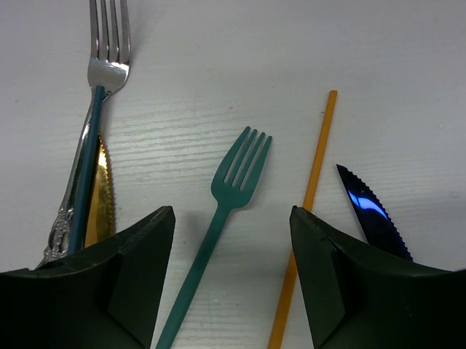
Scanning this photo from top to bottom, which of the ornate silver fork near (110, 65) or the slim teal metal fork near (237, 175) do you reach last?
the slim teal metal fork
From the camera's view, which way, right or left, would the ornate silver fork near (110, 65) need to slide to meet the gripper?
right
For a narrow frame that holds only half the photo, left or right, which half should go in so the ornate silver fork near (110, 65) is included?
left
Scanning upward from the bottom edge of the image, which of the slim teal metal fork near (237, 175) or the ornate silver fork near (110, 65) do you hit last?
the ornate silver fork
